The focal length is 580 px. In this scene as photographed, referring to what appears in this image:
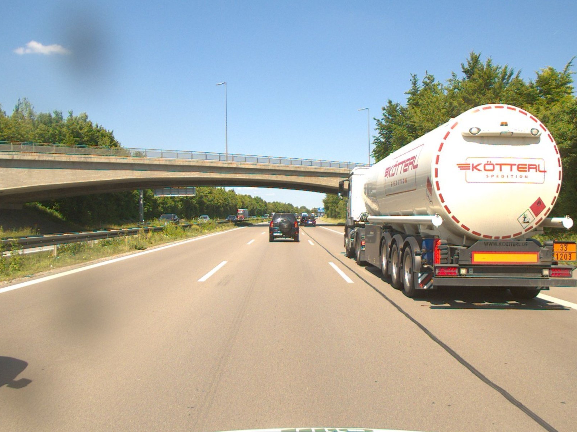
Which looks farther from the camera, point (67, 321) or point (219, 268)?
point (219, 268)

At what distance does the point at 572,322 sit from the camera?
29.0 ft

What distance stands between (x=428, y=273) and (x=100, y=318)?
17.4 ft

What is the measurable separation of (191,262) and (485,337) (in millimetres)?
13007

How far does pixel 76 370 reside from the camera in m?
5.79

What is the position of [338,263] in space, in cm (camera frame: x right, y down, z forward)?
(165, 150, 1936)

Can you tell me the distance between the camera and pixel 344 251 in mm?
25671

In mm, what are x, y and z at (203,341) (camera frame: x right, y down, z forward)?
(-1032, 1458, 7126)

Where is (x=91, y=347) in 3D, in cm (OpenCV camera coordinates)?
(-232, 148, 692)

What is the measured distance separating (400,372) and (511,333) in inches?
111

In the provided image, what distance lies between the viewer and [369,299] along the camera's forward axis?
10.9 meters

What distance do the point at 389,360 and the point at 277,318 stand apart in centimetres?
285

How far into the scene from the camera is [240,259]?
20.5 metres

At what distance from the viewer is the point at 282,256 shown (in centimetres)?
2237

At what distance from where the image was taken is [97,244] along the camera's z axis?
24.6 meters

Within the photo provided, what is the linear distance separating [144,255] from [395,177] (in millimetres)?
12900

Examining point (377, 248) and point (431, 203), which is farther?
point (377, 248)

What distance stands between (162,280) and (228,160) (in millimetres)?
62511

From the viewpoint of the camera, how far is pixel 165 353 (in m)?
6.55

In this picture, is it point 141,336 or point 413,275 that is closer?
point 141,336

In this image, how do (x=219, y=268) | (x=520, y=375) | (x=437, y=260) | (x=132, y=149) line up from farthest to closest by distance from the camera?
(x=132, y=149) → (x=219, y=268) → (x=437, y=260) → (x=520, y=375)

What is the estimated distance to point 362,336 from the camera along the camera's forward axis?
25.0ft

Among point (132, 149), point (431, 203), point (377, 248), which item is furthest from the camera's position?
point (132, 149)
